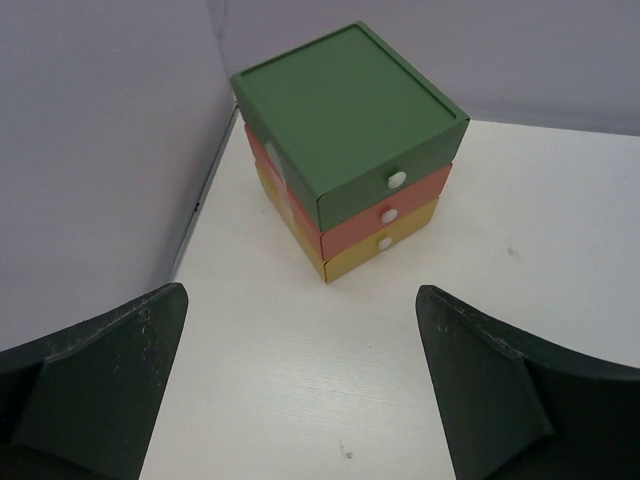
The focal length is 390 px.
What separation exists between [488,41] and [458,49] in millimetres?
45

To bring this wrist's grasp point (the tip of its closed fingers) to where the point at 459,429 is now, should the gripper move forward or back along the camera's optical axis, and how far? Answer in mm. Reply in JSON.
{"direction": "back", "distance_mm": 43}

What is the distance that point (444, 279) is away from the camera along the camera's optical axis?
542 mm

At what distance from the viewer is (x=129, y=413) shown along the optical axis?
105 mm

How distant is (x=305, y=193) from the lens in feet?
1.25

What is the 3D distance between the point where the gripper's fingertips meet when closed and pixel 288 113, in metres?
0.31

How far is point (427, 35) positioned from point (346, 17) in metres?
0.13

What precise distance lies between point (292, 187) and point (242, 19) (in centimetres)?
40.2

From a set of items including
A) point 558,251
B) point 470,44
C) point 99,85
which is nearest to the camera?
point 99,85

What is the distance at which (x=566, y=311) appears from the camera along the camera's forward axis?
0.51 meters

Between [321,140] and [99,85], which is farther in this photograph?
[99,85]

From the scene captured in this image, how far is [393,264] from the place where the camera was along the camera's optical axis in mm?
558

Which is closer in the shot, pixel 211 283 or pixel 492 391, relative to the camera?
pixel 492 391

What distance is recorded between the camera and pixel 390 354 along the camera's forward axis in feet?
1.64

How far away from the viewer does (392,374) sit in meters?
0.49

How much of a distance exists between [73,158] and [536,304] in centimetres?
59.0

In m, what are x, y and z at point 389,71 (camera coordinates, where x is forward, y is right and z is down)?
(0.435, 0.082, -0.195)

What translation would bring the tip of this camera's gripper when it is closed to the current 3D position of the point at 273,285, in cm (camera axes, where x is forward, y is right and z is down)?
(40.9, -5.5, 3.9)

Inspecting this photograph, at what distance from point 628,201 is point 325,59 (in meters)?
0.49

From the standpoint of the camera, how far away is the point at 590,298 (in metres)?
0.51

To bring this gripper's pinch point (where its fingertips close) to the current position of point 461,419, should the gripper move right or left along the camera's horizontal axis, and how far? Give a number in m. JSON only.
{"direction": "right", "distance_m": 0.045}

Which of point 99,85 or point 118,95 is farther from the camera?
point 118,95

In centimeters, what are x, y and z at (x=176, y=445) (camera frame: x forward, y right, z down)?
(47.1, -16.9, 24.2)

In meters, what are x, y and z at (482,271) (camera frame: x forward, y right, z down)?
(0.543, 0.232, 0.035)

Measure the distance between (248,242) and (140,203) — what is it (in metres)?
0.16

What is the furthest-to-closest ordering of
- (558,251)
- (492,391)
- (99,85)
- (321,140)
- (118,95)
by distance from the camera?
(558,251) > (118,95) > (99,85) > (321,140) > (492,391)

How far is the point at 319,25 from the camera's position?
2.072 ft
